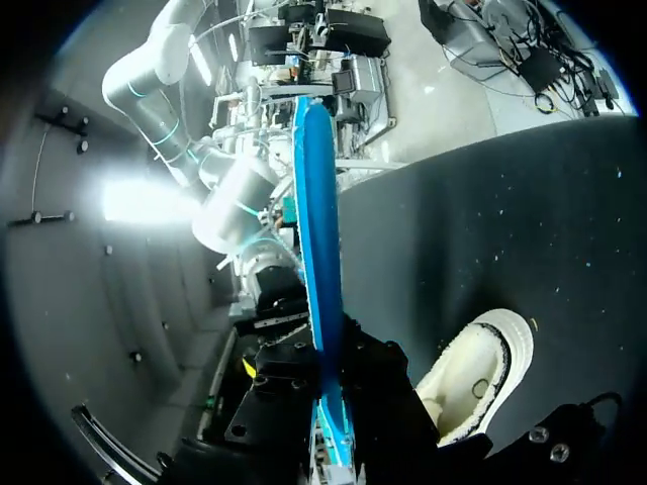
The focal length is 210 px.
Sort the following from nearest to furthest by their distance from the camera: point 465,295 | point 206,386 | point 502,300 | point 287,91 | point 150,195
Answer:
point 502,300 → point 465,295 → point 287,91 → point 150,195 → point 206,386

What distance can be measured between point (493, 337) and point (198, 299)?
4.38 metres

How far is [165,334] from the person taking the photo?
2.30m

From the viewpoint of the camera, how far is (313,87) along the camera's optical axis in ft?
5.31

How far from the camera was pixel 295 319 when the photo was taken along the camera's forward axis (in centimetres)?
24.1

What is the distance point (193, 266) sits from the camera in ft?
11.25

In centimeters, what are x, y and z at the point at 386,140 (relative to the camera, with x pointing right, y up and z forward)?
(50.8, 94.4, 167.4)

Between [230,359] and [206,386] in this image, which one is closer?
[206,386]

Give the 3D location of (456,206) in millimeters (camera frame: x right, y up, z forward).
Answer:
(142, 46, 205)

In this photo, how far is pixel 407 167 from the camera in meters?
0.29

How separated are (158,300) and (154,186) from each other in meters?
1.62

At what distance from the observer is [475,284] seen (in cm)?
18.3

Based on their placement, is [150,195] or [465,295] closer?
[465,295]

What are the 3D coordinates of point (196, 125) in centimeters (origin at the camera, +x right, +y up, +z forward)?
(-255.5, 235.5, 303.4)

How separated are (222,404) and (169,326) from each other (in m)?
1.86

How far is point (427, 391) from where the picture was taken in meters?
0.16

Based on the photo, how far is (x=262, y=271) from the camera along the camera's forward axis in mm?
309

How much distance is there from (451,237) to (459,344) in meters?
0.12

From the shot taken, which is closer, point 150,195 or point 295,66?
point 295,66

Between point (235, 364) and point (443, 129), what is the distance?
498.2 cm

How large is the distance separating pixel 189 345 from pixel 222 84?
5.21m

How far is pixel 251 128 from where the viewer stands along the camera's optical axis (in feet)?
4.69

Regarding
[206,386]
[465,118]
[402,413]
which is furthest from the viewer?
[206,386]
